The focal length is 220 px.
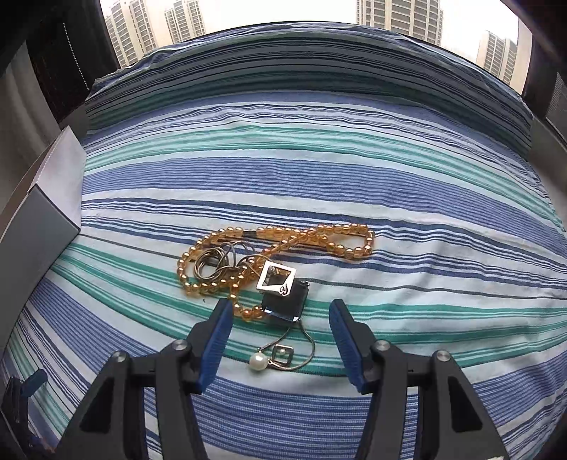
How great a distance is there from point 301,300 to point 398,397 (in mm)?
80

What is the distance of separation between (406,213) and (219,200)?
159 mm

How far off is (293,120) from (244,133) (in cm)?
6.5

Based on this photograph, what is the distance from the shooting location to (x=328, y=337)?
118mm

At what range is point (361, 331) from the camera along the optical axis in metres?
0.08

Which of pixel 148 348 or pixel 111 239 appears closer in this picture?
pixel 148 348

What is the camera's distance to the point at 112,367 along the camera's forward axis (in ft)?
0.17

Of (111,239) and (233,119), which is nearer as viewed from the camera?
(111,239)

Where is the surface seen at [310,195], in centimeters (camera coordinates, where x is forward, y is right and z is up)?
(17.4, 2.5, 4.0)

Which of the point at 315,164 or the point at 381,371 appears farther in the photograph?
the point at 315,164

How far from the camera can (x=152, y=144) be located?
10.23 inches

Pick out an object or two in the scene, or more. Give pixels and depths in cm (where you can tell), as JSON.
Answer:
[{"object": "thin silver chain", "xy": [216, 264]}, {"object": "amber bead necklace", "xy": [276, 235]}, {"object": "small square charm", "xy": [282, 354], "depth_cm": 11.5}, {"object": "dark square stone", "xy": [285, 304], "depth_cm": 12.0}, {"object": "pearl", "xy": [257, 361], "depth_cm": 11.0}, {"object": "square silver pendant", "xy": [276, 279], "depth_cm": 12.5}]

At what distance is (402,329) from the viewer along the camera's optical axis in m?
0.11

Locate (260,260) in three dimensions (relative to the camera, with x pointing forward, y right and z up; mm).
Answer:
(141, -13, -10)

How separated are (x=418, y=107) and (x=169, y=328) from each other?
0.44 m

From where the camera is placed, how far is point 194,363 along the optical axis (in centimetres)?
6.8

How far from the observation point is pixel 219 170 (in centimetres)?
20.3

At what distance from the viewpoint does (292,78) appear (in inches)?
11.62
